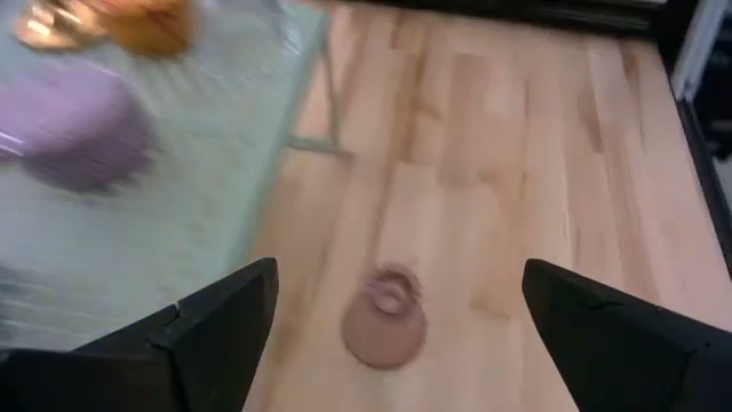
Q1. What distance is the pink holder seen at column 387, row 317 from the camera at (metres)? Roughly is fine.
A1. About 0.31 m.

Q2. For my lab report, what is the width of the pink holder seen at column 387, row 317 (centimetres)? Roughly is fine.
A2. I'd estimate 7 cm.

